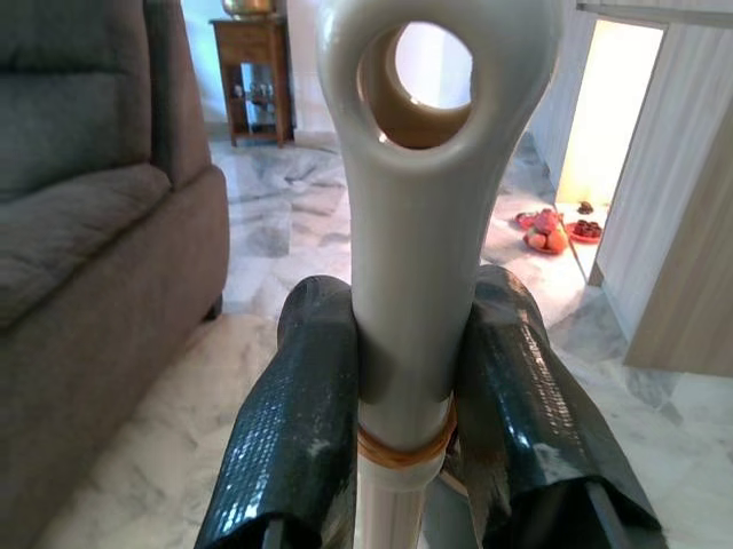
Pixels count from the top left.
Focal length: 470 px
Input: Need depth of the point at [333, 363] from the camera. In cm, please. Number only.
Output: 7.1
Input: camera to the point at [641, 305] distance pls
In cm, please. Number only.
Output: 110.3
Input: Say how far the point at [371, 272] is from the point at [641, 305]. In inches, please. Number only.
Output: 47.8
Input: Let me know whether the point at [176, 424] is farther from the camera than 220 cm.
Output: No.
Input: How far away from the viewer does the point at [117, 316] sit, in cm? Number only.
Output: 84.0
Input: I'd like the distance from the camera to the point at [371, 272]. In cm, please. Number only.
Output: 7.3
